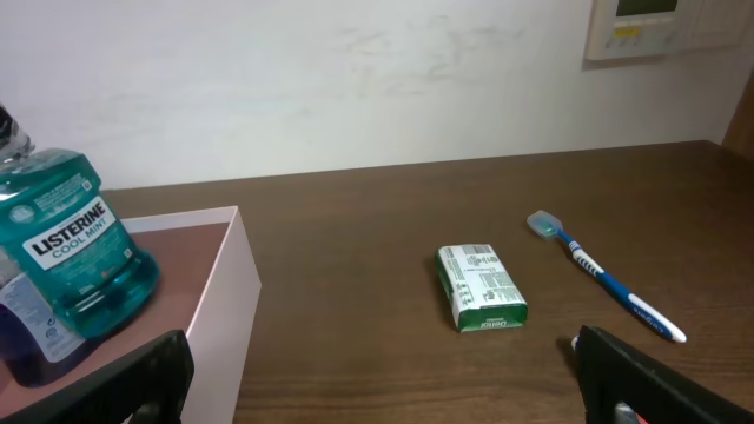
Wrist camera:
Q1. Ignoring the half of the frame that the bottle at column 66, row 240 is missing from, which half remains to look at, right or left?
A1. left

Q2. Suppose the bottle at column 66, row 240 is slid to the left in the camera's view while the gripper stays still. Relative to the gripper, is the bottle at column 66, row 240 moving toward it or away from it?
A2. away from it

